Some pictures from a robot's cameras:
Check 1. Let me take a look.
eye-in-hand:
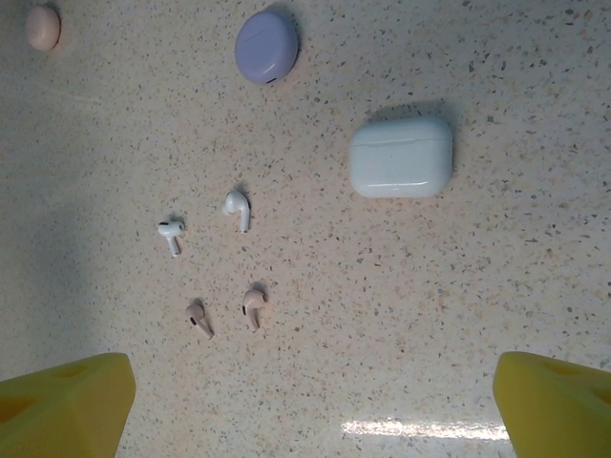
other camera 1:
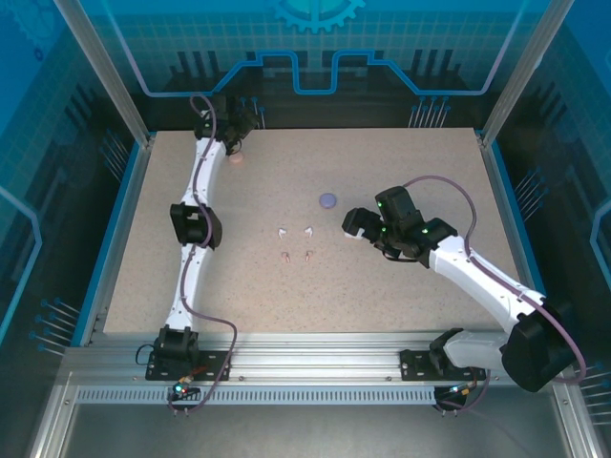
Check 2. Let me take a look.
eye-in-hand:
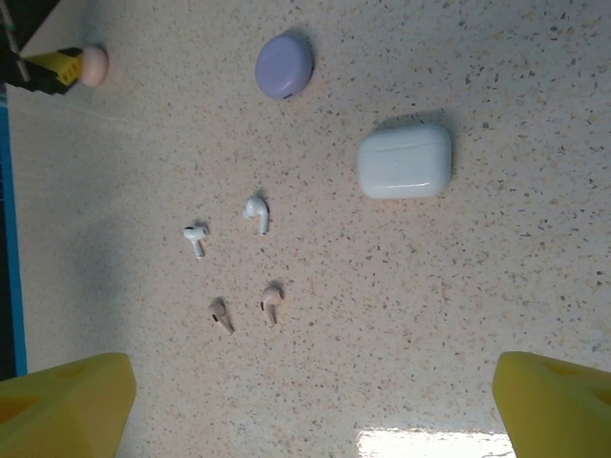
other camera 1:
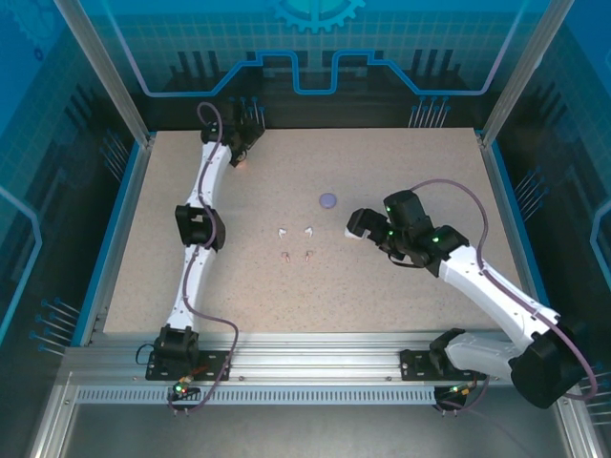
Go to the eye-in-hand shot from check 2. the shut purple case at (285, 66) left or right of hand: left
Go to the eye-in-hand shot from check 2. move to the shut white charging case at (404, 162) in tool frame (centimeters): 6 right, 1 up and 16 forward
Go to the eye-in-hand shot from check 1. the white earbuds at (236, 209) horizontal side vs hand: left
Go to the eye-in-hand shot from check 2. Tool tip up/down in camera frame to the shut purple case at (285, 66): up
